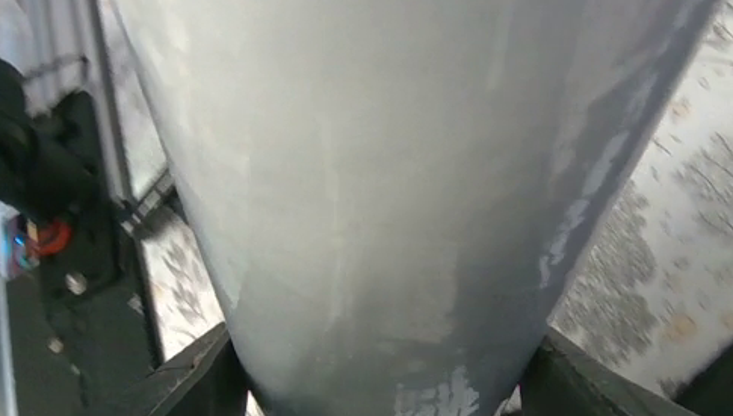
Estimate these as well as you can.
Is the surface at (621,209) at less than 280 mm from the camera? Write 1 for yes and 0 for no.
0
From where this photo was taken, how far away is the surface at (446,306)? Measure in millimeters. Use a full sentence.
The estimated depth of the surface at (446,306) from the camera is 80 mm.
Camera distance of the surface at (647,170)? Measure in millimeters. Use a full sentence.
The depth of the surface at (647,170) is 404 mm.
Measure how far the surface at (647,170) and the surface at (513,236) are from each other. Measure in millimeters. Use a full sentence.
The straight-line distance between the surface at (647,170) and the surface at (513,236) is 370 mm.
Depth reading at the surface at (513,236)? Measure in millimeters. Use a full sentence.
Seen from the camera, the surface at (513,236) lies at a depth of 71 mm.
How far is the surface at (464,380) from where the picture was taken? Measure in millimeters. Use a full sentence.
The camera's distance to the surface at (464,380) comes out to 100 mm.
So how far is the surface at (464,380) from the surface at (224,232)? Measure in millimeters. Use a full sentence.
The estimated distance from the surface at (224,232) to the surface at (464,380) is 45 mm.
